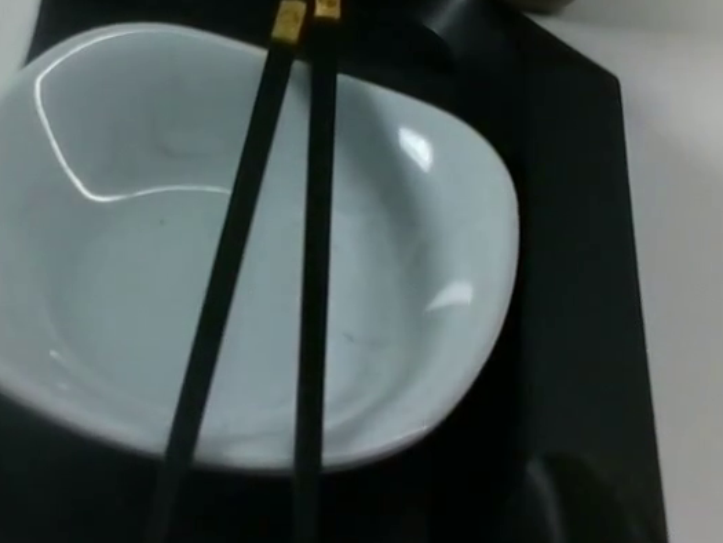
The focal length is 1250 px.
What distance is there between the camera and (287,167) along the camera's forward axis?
31.8 cm

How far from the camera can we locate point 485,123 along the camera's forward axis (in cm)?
34.8

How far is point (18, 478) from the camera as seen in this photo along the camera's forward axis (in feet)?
0.822

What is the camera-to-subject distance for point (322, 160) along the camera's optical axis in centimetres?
29.5

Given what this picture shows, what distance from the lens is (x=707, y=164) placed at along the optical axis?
0.375 metres

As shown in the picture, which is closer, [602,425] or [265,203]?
[602,425]

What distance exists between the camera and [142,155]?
29.8cm

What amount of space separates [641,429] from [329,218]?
0.086 meters

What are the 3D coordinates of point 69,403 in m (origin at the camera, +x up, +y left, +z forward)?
(-0.024, 0.053, 0.224)

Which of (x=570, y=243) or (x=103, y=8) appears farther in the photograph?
(x=103, y=8)

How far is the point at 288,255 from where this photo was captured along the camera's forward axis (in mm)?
299

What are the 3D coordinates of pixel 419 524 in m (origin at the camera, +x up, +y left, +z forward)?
(-0.052, -0.012, 0.261)

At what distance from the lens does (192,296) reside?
288mm

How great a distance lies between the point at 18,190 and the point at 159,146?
4.4cm

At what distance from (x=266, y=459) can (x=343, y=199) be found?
3.62 inches

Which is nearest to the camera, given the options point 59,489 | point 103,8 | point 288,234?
point 59,489

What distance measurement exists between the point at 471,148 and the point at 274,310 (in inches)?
2.28

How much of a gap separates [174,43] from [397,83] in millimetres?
94

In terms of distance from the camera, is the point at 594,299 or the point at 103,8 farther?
the point at 103,8

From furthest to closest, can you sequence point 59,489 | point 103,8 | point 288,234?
point 103,8 → point 288,234 → point 59,489

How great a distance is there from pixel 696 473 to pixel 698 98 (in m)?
0.147

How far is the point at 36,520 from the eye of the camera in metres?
0.245

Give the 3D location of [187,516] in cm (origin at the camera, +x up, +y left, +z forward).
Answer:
(-4.9, 3.5, 25.3)
